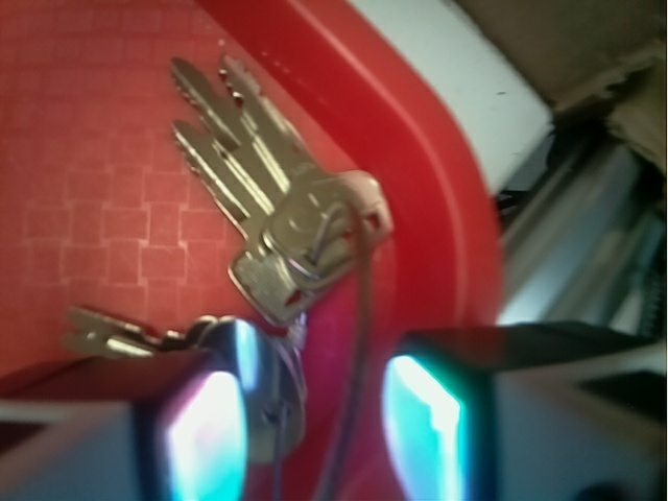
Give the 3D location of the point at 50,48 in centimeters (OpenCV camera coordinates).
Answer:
(-6.3, -4.9, 7.3)

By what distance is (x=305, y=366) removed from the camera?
0.076 meters

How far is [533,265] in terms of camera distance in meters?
0.078

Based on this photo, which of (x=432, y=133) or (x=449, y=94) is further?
(x=449, y=94)

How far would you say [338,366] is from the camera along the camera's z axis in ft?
0.253

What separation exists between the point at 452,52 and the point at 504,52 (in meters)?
0.018

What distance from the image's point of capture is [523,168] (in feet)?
0.322

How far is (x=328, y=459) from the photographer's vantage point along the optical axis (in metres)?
0.073

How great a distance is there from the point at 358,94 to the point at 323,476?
81mm

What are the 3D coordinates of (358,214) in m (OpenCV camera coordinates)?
(0.009, -0.009, 0.078)

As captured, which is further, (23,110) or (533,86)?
(533,86)

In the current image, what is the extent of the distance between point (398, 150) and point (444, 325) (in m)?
0.038

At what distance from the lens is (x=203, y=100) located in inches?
3.06

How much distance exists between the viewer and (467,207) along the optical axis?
6.8 cm

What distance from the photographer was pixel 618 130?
8.4 centimetres

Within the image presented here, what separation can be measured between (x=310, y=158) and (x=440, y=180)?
0.029 meters

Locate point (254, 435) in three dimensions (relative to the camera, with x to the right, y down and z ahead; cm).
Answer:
(-1.4, 3.9, 7.3)

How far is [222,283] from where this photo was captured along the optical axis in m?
0.075
